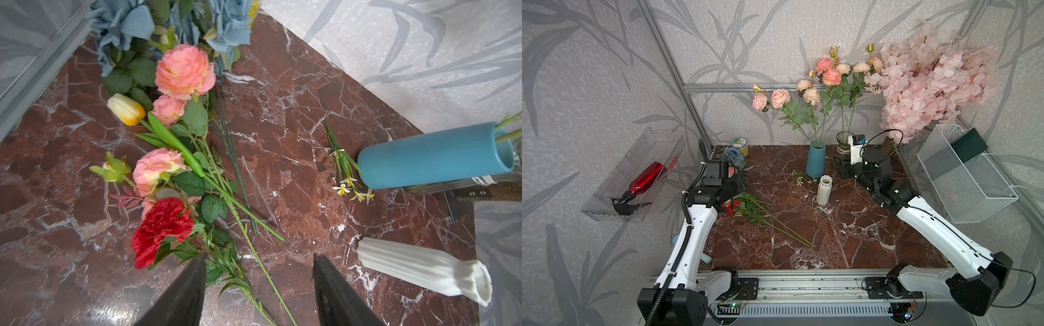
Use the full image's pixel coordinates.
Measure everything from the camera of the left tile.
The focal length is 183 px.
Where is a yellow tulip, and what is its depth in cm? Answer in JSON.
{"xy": [126, 108], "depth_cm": 25.1}
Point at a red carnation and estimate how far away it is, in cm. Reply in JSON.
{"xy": [160, 226], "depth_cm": 19.1}
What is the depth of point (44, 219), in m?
0.227
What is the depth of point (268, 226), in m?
0.338
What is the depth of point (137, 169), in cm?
23.0
